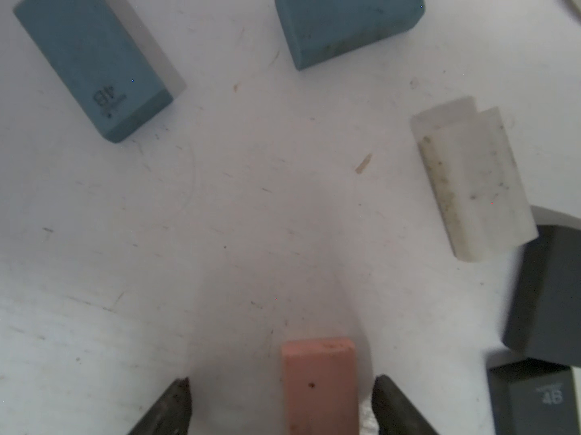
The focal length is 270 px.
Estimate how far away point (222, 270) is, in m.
0.096
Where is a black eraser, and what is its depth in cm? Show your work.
Pixel: (558, 298)
Edges: (543, 359), (573, 228)
Apparent size = √((573 − 543)² + (359 − 228)²) = 134 px
Actual size ≈ 4.4 cm
Depth = focal length × actual size ÷ apparent size = 270 × 4.4 ÷ 134 = 8.9 cm
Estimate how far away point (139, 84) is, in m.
0.083
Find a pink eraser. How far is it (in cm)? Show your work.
Pixel: (319, 362)
Edges: (285, 413), (358, 409)
Apparent size = √((358 − 285)² + (413 − 409)²) = 73 px
Actual size ≈ 2.4 cm
Depth = focal length × actual size ÷ apparent size = 270 × 2.4 ÷ 73 = 8.9 cm
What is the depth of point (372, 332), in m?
0.099
